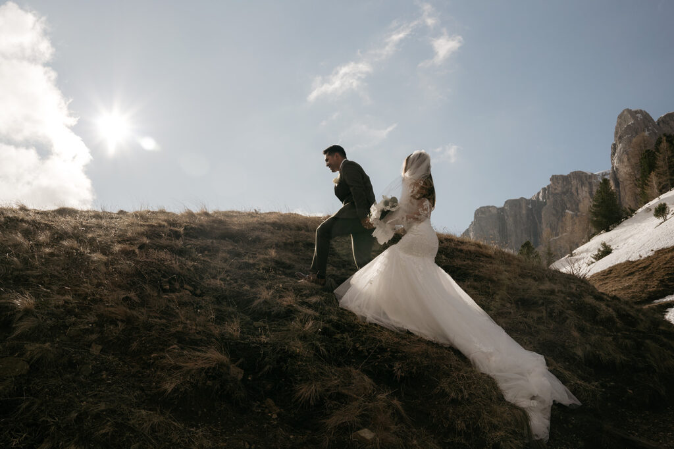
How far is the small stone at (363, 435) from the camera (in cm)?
295.5
